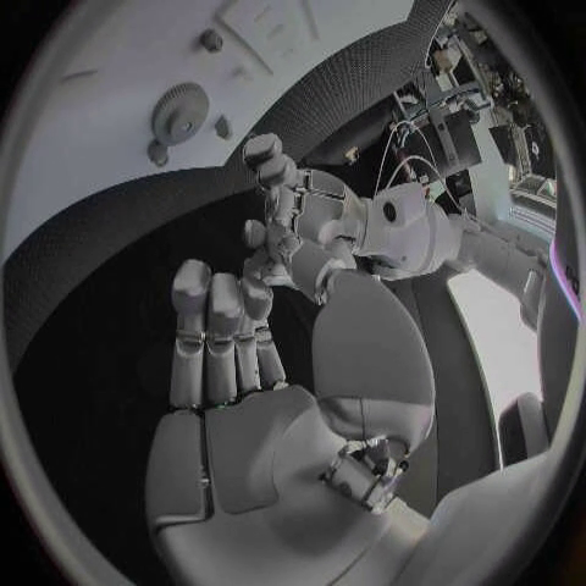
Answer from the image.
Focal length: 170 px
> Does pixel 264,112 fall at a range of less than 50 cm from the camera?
Yes.
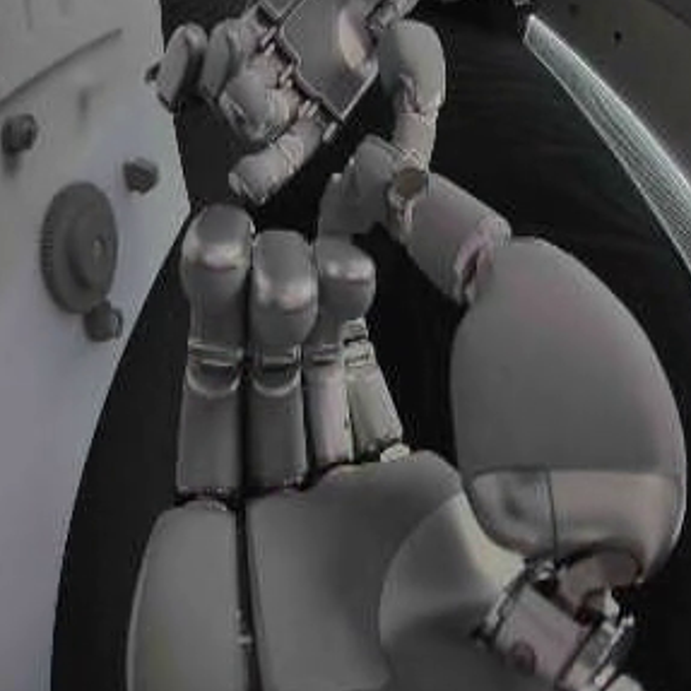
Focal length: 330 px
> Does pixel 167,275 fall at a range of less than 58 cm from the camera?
Yes.
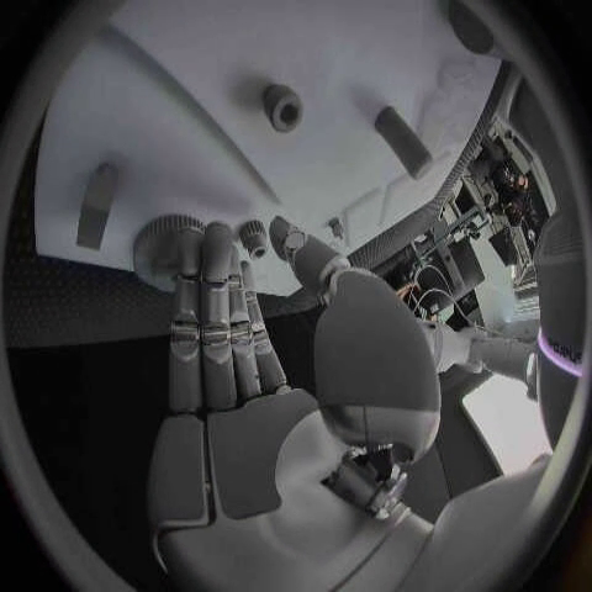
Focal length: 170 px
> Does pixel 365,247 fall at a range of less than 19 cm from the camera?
No.
